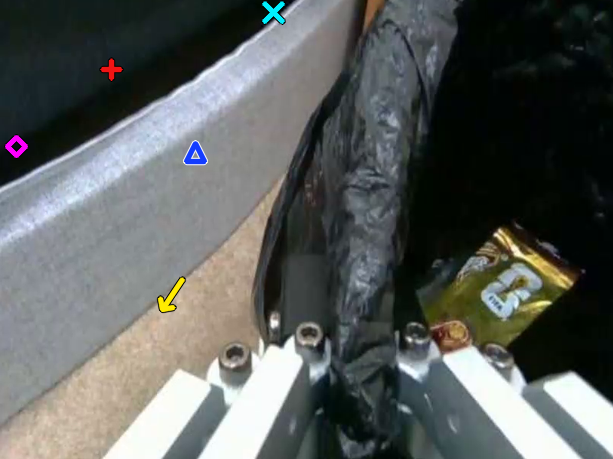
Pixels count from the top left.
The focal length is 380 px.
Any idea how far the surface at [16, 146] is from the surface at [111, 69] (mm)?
I get 95 millimetres.
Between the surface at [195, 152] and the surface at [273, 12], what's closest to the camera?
The surface at [195, 152] is in front.
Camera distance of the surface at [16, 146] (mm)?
It's roughly 314 millimetres from the lens.
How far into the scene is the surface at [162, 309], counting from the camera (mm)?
Depth: 487 millimetres.
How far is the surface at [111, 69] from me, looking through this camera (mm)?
Close to 353 millimetres.
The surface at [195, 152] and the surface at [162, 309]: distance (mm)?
169 millimetres or so.
